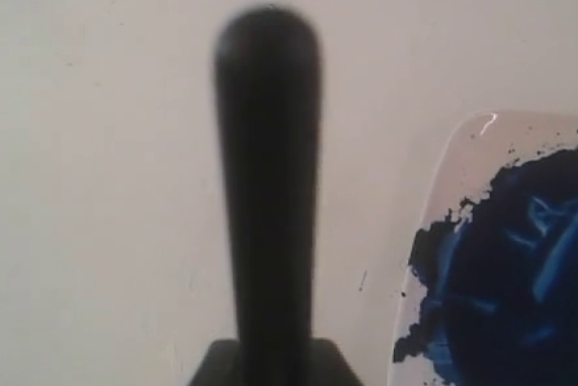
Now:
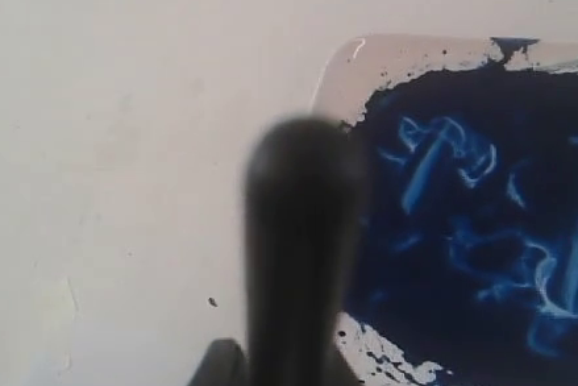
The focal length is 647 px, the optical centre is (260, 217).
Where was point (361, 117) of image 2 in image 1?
[486, 195]
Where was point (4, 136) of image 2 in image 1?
[121, 197]
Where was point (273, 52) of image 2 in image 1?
[390, 123]
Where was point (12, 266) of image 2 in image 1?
[121, 328]
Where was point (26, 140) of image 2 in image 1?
[142, 202]
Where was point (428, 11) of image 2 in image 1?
[558, 86]
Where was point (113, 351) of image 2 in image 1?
out of view
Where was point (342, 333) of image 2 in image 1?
out of view
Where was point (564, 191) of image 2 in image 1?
out of view
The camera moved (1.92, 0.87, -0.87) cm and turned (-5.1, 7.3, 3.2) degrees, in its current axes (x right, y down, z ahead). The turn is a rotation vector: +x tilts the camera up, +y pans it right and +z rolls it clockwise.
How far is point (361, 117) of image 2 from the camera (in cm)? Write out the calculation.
Same point in image 1: (486, 195)
Lens distortion: small
Corrected for the turn = (486, 195) rotated by (5.1, -7.3, -3.2) degrees = (395, 129)
Disparity in x = 395 − 361 = 34 px
Pixels from centre = 395 − 260 = 135 px
Depth = (focal length × move right − pixels from centre × move ahead) / disparity = (647 × 1.92 − 135 × (-0.87)) / 34 = (1242.24 − (-117.45)) / 34 = 1359.69 / 34 = 40.0 cm
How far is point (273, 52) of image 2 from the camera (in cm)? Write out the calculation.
Same point in image 1: (390, 123)
Lens distortion: small
Corrected for the turn = (390, 123) rotated by (5.1, -7.3, -3.2) degrees = (300, 60)
Disparity in x = 300 − 273 = 27 px
Pixels from centre = 300 − 260 = 40 px
Depth = (focal length × move right − pixels from centre × move ahead) / disparity = (647 × 1.92 − 40 × (-0.87)) / 27 = (1242.24 − (-34.8)) / 27 = 1277.04 / 27 = 47.3 cm
